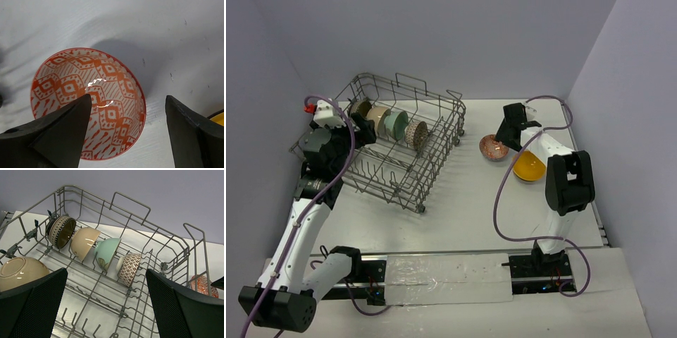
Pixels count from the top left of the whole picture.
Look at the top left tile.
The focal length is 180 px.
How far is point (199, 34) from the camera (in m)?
0.192
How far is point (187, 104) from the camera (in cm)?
21.3
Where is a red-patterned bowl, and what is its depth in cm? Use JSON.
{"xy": [105, 89], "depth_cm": 21.5}
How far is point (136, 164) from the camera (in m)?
0.244
